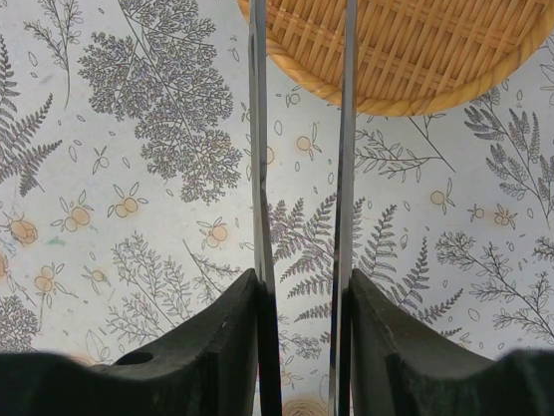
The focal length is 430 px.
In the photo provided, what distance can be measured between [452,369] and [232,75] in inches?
8.98

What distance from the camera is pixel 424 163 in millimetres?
255

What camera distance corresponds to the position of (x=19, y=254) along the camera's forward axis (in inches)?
12.16

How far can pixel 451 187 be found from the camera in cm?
25.6

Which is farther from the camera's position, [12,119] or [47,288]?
[47,288]

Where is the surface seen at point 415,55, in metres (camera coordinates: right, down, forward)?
(0.075, -0.082, 0.230)

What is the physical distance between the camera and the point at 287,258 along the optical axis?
0.282m

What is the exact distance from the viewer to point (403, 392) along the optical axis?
0.061 m

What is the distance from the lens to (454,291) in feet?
0.888

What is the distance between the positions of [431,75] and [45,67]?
0.753 ft

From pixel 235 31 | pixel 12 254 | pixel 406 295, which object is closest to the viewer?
pixel 235 31

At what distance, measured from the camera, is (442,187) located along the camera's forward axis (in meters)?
0.257

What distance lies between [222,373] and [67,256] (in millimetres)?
258

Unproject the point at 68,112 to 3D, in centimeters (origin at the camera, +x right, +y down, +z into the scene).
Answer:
(-13.0, -5.9, 28.0)

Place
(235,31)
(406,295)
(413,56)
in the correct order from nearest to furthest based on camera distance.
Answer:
1. (413,56)
2. (235,31)
3. (406,295)

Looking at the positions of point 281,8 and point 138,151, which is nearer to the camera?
point 281,8

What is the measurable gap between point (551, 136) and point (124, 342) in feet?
1.025

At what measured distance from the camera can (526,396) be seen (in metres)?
0.033

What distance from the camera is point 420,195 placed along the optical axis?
260 mm

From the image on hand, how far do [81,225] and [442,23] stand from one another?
0.255 meters

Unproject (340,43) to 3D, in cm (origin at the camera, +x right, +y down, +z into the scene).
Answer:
(3.5, -8.9, 23.4)

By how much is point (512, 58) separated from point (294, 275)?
0.177 meters
